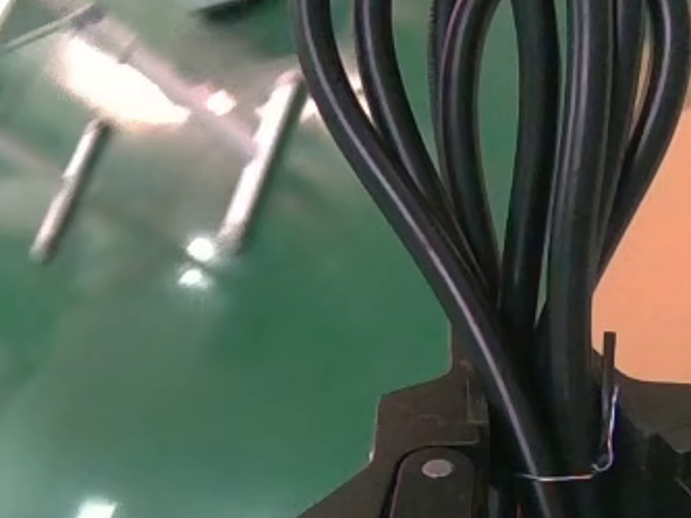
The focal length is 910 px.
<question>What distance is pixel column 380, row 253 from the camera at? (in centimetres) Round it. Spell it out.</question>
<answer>One hundred eighty-five centimetres</answer>
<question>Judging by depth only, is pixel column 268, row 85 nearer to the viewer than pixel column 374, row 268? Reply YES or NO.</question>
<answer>NO</answer>
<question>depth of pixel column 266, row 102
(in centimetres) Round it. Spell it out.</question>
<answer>Two hundred thirty-six centimetres</answer>
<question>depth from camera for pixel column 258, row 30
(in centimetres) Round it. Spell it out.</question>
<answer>Two hundred fifty-six centimetres</answer>
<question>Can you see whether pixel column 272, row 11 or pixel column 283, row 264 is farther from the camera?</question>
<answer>Pixel column 272, row 11</answer>
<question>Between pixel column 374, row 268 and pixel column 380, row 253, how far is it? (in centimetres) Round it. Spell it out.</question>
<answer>Three centimetres</answer>
